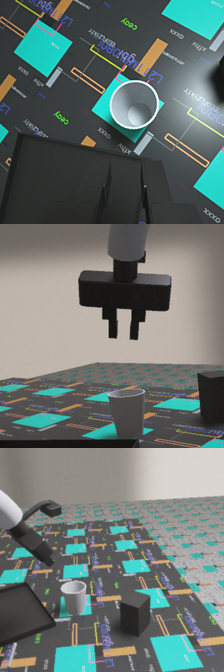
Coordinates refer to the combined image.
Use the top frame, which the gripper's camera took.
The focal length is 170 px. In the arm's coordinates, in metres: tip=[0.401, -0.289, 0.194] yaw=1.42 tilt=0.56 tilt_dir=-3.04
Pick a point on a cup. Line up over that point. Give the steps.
Cup: at (134, 104)
Spot straight below the gripper: (145, 155)
Error right in the image ≈ -0.023 m
Error up in the image ≈ 0.104 m
Image right, in the arm's axes = (cos(yaw), sin(yaw)) = (cos(1.42), sin(1.42)) = (0.150, 0.989)
Image up, in the arm's axes = (-sin(yaw), cos(yaw)) = (-0.989, 0.150)
Move = error right × image right + error up × image up = -0.023 × (0.150, 0.989) + 0.104 × (-0.989, 0.150) = (-0.106, -0.007) m
Goal = tip + move = (0.401, -0.289) + (-0.106, -0.007) = (0.295, -0.296) m
Length of the move = √((-0.106)² + (-0.007)²) = 0.106 m
Already lined up (within 0.02 m)? 0.106 ≥ 0.02, so no
